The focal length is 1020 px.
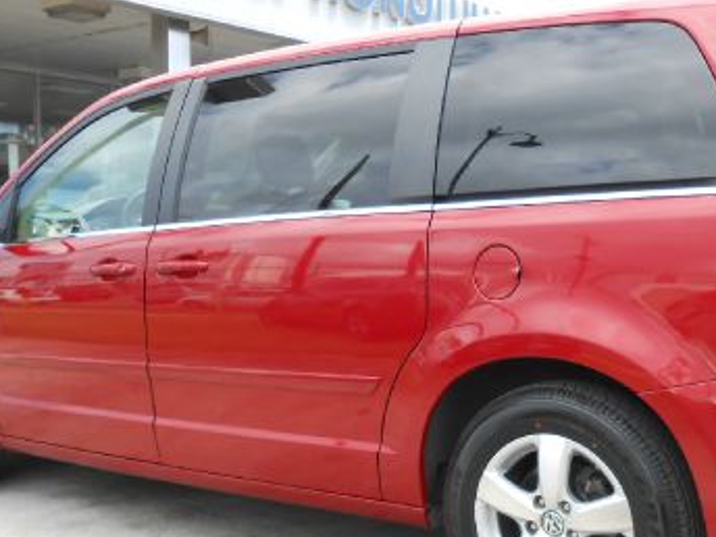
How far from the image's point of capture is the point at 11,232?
435cm

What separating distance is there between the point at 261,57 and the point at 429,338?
1.34 metres

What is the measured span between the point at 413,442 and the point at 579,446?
1.68ft

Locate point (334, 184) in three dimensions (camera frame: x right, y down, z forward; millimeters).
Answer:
(-71, -258, 3171)

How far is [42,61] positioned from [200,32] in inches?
216

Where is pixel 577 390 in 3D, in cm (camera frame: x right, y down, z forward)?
(56, 31, 256)

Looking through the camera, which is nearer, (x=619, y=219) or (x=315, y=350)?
(x=619, y=219)

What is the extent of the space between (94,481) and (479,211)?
8.73 feet

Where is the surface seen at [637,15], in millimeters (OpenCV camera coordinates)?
(740, -670, 2668)

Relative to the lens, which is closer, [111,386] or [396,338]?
[396,338]

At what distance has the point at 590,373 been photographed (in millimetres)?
2571

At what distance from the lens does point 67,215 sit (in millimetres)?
4143

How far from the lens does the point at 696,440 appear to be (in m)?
2.35

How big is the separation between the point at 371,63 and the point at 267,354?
966 millimetres

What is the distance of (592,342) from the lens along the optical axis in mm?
2469

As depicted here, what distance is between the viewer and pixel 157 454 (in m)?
3.64

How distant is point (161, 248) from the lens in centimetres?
357

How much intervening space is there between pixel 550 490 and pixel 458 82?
3.93 feet

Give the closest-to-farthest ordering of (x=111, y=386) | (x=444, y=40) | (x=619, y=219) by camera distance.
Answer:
1. (x=619, y=219)
2. (x=444, y=40)
3. (x=111, y=386)

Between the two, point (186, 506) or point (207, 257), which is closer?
point (207, 257)

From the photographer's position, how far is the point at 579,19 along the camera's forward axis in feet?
9.12

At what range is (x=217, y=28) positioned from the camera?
14.3 m

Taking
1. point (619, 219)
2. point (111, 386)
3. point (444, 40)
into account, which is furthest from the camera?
point (111, 386)
